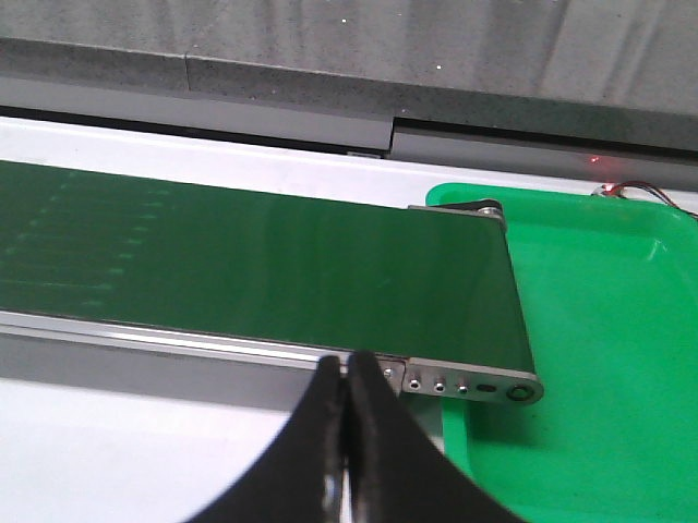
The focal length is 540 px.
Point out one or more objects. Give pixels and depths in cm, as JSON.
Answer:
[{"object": "green tray", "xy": [611, 359], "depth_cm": 41.3}]

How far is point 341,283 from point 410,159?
0.289m

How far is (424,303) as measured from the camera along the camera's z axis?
0.350 meters

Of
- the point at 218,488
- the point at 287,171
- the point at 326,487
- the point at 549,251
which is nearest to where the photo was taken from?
the point at 326,487

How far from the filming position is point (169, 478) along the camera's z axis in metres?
0.317

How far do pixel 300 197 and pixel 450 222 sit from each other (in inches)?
4.71

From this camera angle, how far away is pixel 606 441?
1.174ft

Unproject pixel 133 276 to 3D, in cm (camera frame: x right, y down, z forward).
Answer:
(-13.5, 1.7, 34.5)

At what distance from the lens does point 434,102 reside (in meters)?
0.548

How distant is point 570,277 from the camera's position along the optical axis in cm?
48.2

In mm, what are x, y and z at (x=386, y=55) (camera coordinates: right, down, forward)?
(45, -212, 589)

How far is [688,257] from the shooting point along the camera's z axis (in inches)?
19.45

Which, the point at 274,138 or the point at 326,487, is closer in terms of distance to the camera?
the point at 326,487

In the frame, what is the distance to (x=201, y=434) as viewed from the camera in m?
0.341

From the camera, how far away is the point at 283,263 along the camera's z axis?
36.7 centimetres

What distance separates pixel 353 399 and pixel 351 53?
542 mm

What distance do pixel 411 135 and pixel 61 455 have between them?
0.434 metres

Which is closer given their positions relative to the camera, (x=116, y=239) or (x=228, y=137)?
(x=116, y=239)
